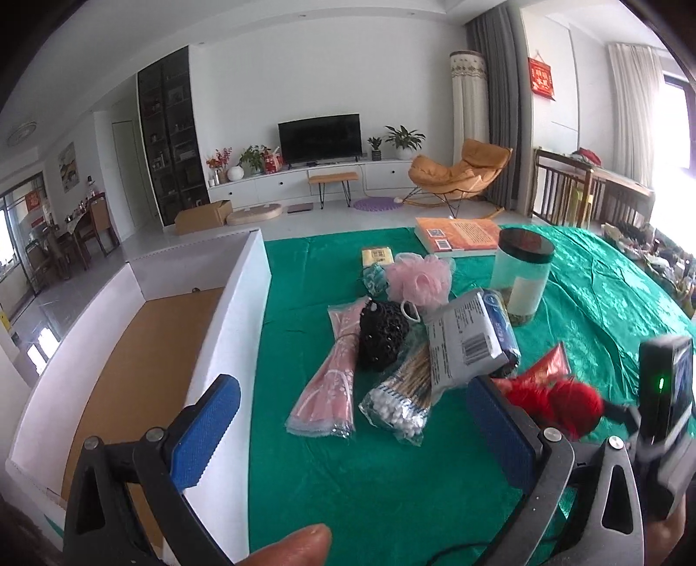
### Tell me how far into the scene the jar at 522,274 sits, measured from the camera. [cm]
The jar at 522,274 sits about 29.4 centimetres away.

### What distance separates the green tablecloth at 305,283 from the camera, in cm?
I'd say 47.0 centimetres.

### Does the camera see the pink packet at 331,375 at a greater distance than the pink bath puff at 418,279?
Nope

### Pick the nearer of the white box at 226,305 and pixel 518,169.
The white box at 226,305, it seems.

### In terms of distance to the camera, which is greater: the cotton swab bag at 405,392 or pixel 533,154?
pixel 533,154

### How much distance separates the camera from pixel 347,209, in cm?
It's 250.5 centimetres away.

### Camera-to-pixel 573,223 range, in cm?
Estimated at 162.0 centimetres.

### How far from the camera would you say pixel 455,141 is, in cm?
Approximately 239.4 centimetres.

